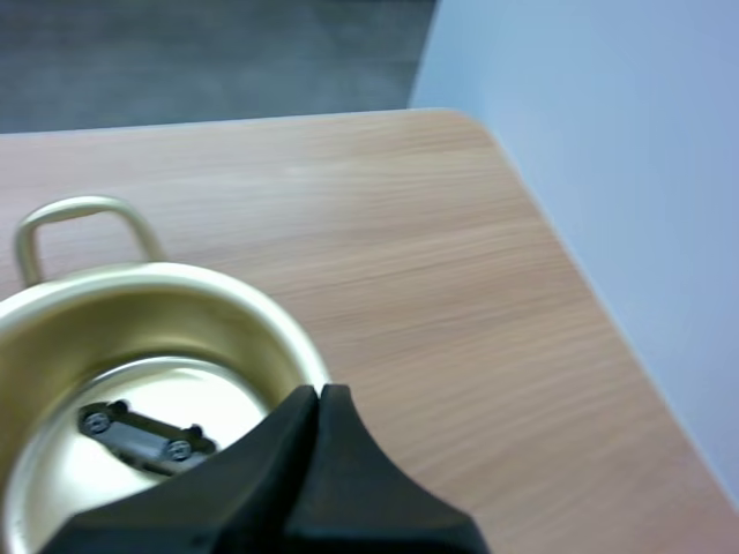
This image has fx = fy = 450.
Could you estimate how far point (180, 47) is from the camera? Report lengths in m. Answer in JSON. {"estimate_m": 1.693}
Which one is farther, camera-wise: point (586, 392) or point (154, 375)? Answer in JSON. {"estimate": "point (586, 392)"}
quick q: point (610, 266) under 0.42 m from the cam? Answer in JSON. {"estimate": true}
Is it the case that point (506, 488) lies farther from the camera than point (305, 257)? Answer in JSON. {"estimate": false}
